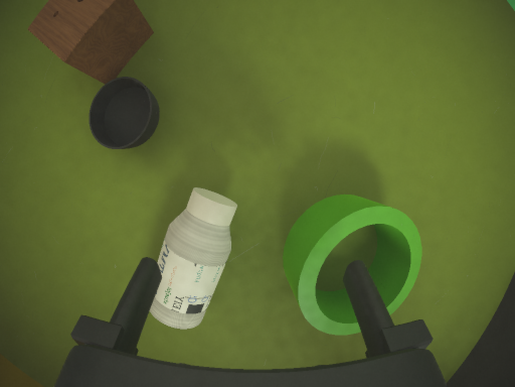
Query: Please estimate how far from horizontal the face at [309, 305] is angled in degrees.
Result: 0°.
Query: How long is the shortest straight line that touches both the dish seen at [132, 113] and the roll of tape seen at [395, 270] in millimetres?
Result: 124 mm.
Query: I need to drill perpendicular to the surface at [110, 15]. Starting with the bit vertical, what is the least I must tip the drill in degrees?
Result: 90°.
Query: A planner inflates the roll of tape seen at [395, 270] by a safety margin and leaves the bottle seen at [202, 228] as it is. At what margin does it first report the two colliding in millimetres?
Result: 41 mm.
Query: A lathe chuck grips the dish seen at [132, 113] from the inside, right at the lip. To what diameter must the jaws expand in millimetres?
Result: 48 mm.
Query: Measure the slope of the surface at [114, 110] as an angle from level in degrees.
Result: 0°.
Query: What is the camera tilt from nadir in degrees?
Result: 10°.
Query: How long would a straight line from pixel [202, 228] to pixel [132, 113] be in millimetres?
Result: 101 mm.
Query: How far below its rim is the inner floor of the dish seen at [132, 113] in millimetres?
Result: 19 mm.
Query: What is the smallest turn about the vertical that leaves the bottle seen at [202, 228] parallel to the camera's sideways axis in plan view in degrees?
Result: 67°.
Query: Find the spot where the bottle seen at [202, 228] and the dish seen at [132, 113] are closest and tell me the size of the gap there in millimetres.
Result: 49 mm.
